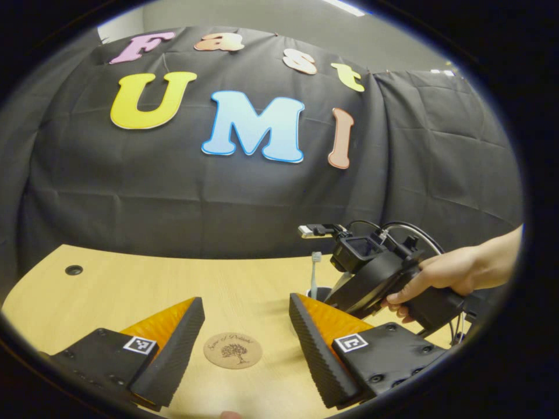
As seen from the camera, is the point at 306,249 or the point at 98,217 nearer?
the point at 98,217

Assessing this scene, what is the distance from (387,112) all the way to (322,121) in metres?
0.65

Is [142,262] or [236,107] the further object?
[236,107]

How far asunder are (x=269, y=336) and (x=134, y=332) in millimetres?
353

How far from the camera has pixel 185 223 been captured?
656mm

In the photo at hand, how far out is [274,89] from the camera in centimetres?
72.6

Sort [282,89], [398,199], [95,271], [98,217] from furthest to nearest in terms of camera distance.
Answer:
1. [398,199]
2. [282,89]
3. [98,217]
4. [95,271]

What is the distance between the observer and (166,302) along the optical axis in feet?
1.13

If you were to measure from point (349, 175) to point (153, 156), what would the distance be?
0.95 m

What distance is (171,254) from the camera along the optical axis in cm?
64.4

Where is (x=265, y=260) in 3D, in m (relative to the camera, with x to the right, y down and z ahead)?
(-0.051, 0.235, 0.730)

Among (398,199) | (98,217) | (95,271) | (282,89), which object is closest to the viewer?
(95,271)

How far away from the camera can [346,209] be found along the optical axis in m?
1.00

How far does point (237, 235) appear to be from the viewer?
0.76 meters

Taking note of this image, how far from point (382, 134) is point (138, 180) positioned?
1390 mm

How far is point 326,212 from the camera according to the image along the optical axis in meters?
0.94

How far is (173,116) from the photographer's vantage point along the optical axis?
55.9 cm

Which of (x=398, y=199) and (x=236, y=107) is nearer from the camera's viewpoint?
(x=236, y=107)

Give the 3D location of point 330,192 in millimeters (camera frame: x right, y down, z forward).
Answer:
(264, -100, 932)

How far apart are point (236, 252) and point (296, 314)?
701 mm

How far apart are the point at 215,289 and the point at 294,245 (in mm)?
505

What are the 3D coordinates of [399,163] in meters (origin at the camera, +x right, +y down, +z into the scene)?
(0.776, -0.325, 0.970)

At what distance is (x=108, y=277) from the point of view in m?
0.34
